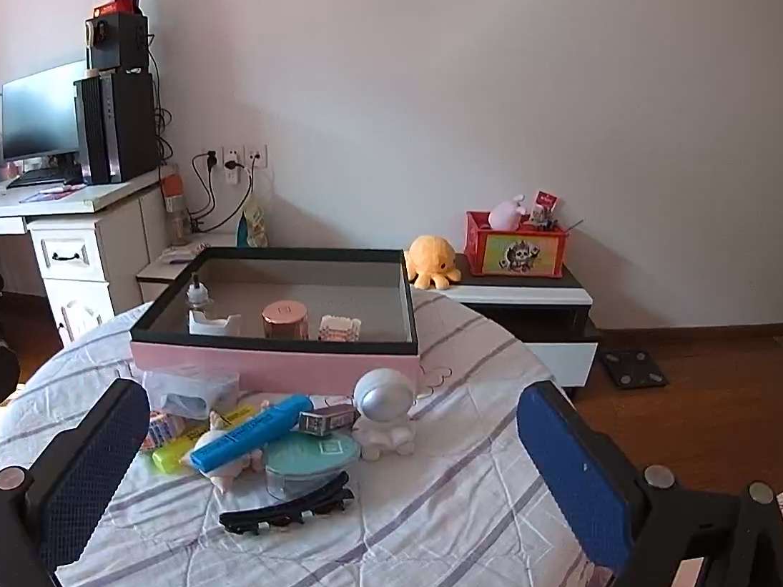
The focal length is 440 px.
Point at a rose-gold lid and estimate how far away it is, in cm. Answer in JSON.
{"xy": [284, 311], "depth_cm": 44.1}
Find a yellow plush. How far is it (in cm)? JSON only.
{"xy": [431, 256], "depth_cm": 131.6}
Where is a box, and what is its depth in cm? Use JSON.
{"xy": [523, 252], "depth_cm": 134.9}
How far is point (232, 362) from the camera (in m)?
0.40
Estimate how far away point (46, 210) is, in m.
1.16
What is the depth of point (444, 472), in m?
0.30
